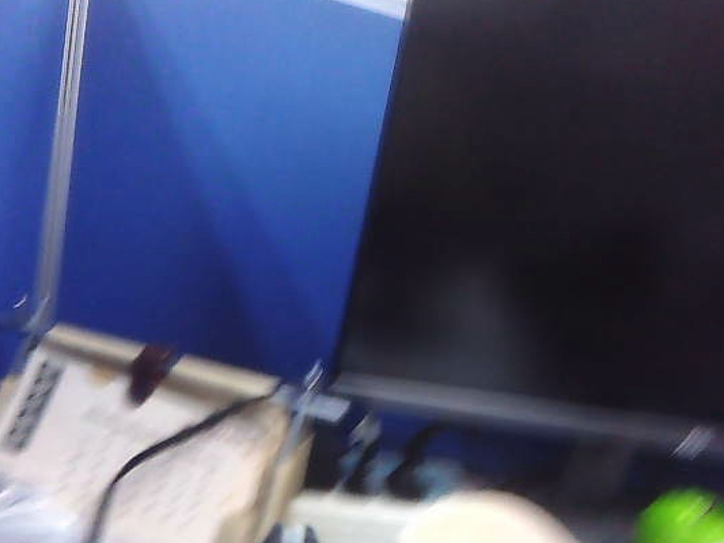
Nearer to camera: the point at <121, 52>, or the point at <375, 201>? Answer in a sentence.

Of the point at <121, 52> and the point at <375, 201>, the camera is closer to the point at <375, 201>.

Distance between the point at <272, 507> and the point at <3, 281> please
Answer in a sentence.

The point at <3, 281> lies at a distance from the point at <272, 507> of about 0.241 meters.

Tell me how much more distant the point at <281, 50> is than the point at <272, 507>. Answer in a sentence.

Taking the point at <272, 507> as the reference, the point at <281, 50> is farther away by 0.134 meters.

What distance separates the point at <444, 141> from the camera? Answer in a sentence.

From where the picture was taken, the point at <444, 141> is about 0.419 meters away.

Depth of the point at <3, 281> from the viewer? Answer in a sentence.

Measured from the camera, the point at <3, 281> is 0.424 meters away.

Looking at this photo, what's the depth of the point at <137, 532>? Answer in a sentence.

The point at <137, 532> lies at roughly 0.371 meters from the camera.

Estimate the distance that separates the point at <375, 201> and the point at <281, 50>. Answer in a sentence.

Measured in 3D, the distance from the point at <375, 201> to the point at <281, 50> is 0.179 meters.

